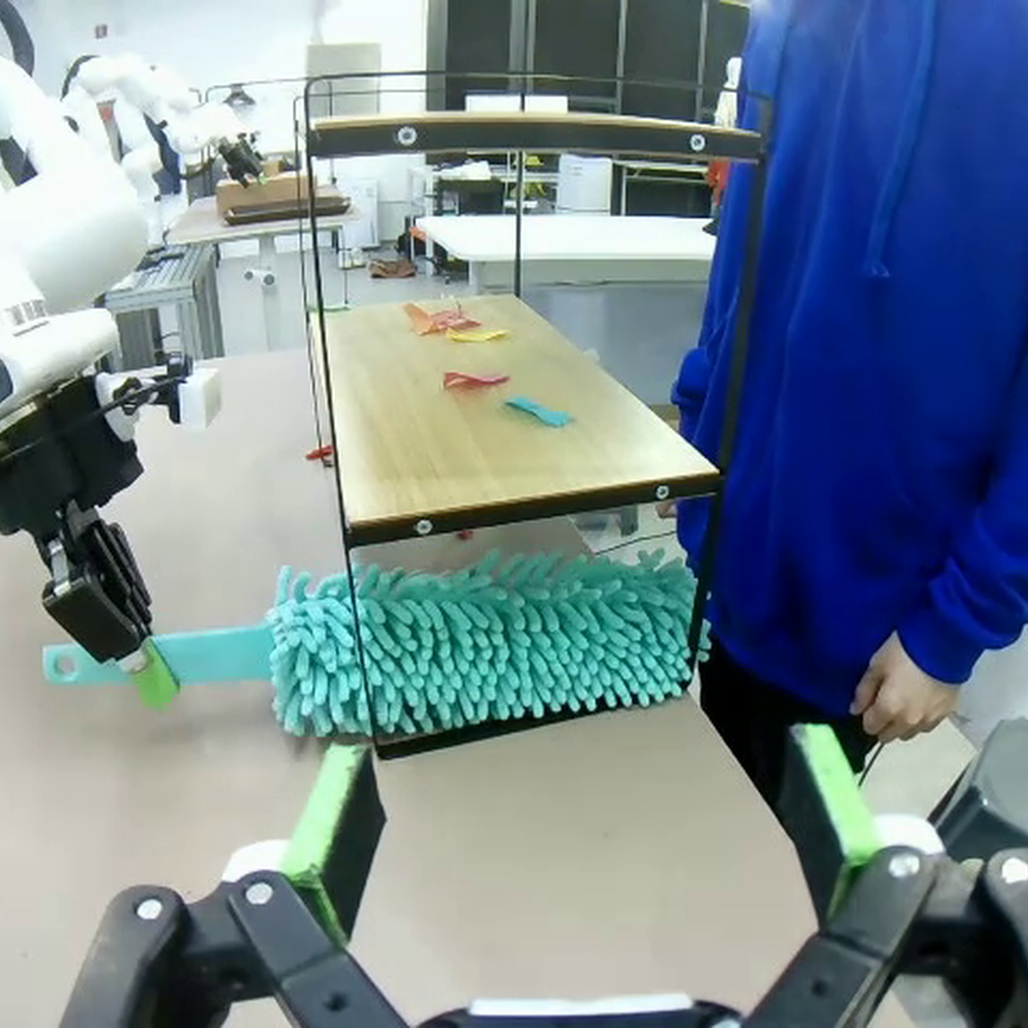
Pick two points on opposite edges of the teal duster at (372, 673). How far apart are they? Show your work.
Actual size ≈ 9.8 cm
Edge pixels: (364, 570), (378, 732)
Size in pixels = √((378 − 364)² + (732 − 570)²) = 163 px
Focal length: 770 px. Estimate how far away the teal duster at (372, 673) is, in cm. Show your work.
Distance from the camera = focal length × actual size / size in pixels = 770 × 9.8 / 163 = 46.3 cm
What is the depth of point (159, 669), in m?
0.40
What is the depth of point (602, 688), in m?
0.48
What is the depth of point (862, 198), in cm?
42.4
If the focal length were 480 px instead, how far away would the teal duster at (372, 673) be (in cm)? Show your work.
Distance from the camera = focal length × actual size / size in pixels = 480 × 9.8 / 163 = 28.9 cm
